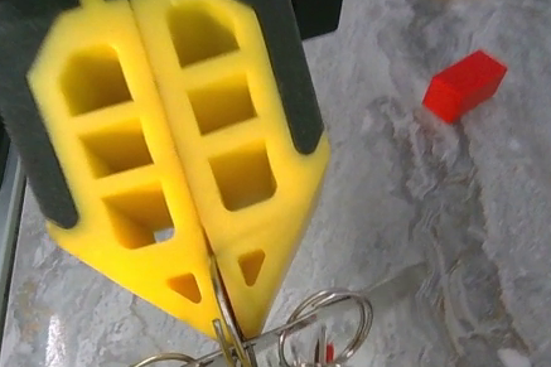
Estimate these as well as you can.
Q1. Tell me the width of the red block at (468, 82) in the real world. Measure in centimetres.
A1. approx. 4 cm

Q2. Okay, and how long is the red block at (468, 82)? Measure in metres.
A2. approx. 0.07 m

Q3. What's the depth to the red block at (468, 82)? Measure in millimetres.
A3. approx. 375 mm

